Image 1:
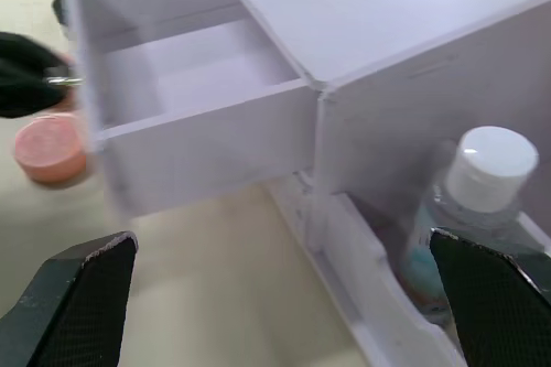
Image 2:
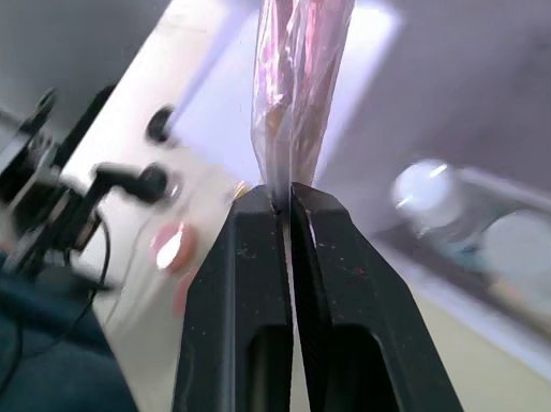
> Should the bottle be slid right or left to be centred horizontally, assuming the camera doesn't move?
left
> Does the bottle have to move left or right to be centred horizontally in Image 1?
left
